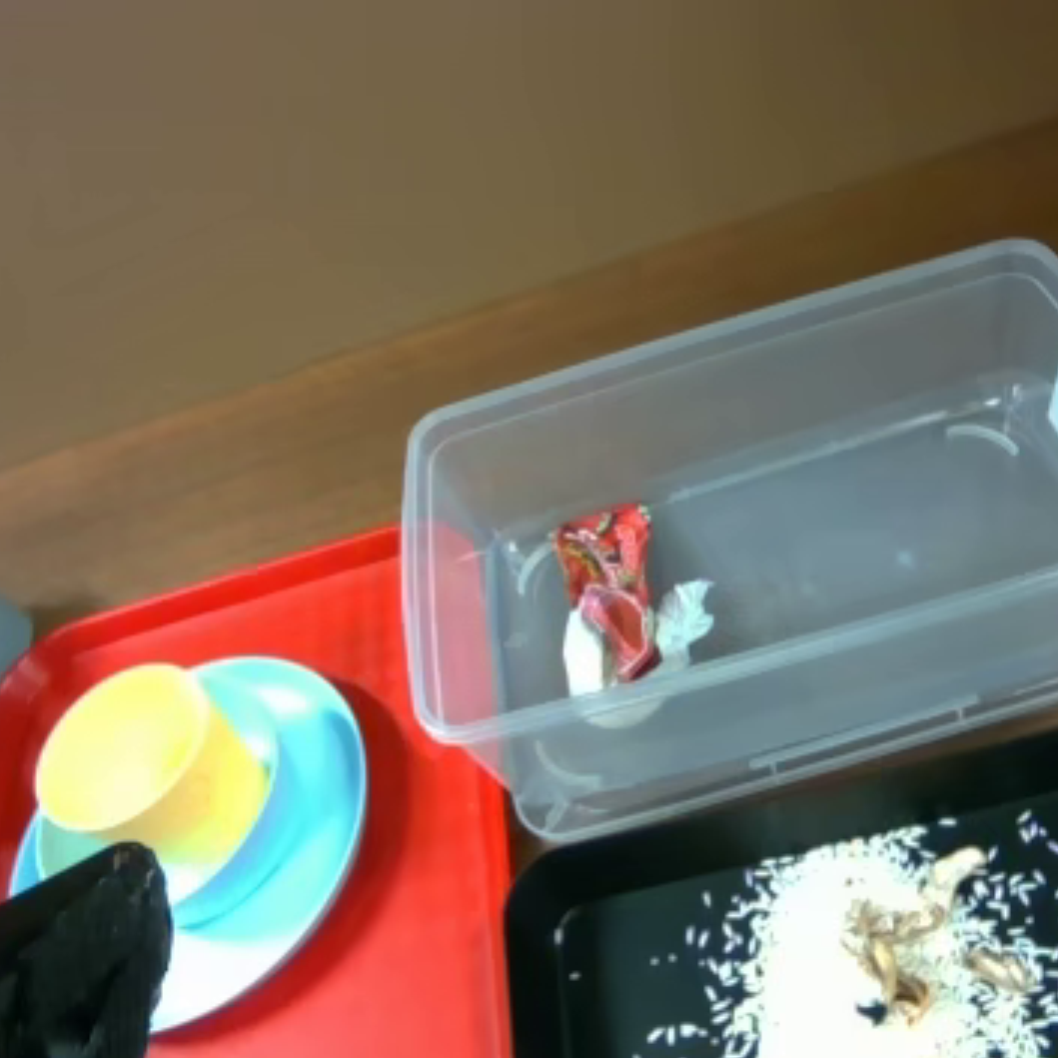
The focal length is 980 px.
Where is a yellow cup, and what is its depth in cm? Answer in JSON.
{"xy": [151, 777], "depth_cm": 39.8}
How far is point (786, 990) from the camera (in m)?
0.370
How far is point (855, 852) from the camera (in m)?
0.397
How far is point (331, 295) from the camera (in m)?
0.663
